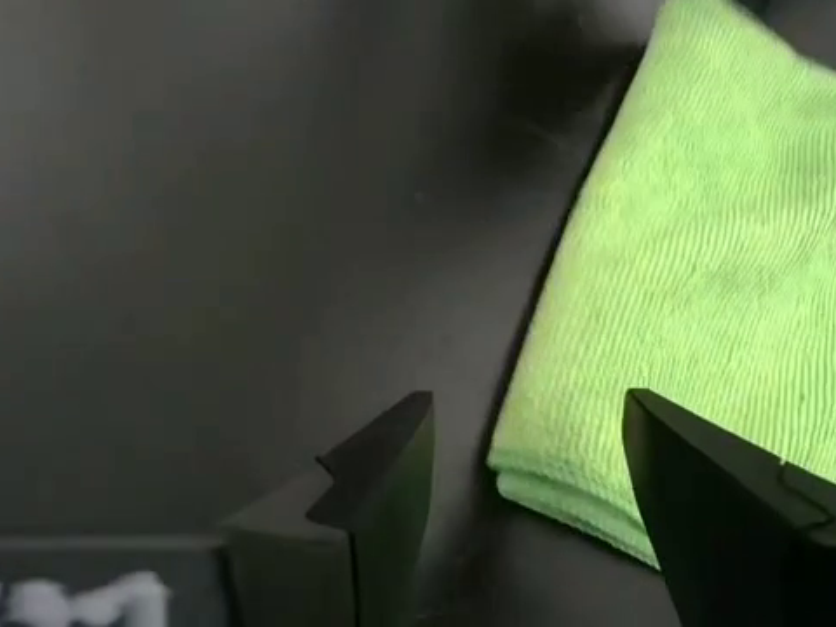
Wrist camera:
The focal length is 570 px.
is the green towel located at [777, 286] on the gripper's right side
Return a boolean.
true
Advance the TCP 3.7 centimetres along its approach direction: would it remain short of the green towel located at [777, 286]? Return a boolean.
true
